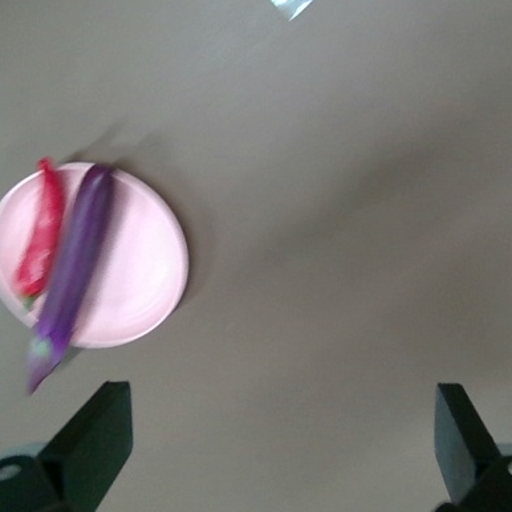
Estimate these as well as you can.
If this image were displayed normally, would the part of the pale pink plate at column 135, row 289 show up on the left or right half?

left

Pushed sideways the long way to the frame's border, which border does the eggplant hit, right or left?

right

